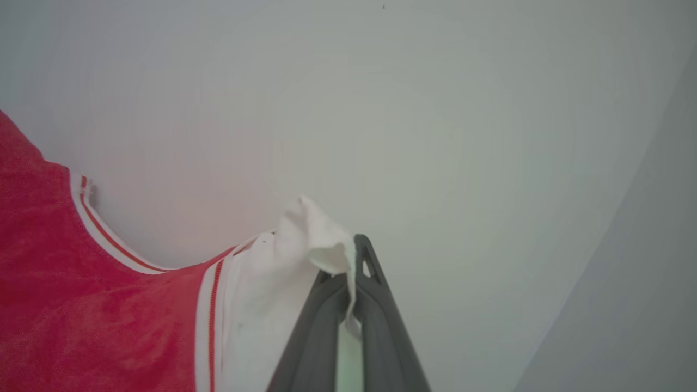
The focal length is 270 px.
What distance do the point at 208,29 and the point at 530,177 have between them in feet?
0.883

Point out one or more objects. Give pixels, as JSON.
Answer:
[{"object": "garment", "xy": [98, 304]}, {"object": "greyer wall panel", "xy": [642, 271]}]

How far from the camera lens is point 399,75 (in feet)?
0.647

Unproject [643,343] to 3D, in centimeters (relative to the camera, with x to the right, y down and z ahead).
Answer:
(24.9, 12.4, 21.1)

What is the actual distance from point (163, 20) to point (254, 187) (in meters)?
0.136

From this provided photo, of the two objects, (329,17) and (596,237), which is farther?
(596,237)

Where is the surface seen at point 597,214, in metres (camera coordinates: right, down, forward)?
(0.215, 0.015, 0.225)

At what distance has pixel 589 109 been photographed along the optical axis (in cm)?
20.1

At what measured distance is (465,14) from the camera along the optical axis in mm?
188

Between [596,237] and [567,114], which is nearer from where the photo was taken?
[567,114]

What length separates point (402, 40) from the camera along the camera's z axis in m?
0.193

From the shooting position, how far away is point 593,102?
0.200 metres

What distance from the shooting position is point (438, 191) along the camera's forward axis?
21.4cm

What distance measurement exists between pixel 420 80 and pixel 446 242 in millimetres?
130

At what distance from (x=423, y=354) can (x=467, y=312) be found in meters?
0.058

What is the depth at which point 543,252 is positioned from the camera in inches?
9.10

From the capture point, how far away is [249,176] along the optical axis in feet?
0.703
